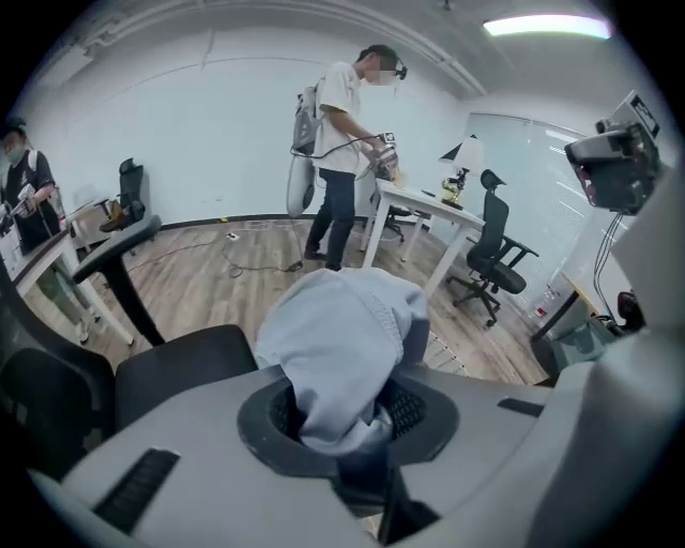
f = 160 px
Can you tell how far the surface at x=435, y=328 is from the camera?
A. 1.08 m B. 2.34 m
A
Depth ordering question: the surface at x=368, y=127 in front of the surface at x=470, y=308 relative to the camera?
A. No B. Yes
A
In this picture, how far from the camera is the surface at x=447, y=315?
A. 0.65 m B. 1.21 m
B
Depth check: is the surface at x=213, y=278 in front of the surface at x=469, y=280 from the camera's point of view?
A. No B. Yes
B
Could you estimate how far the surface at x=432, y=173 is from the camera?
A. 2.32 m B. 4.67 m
A
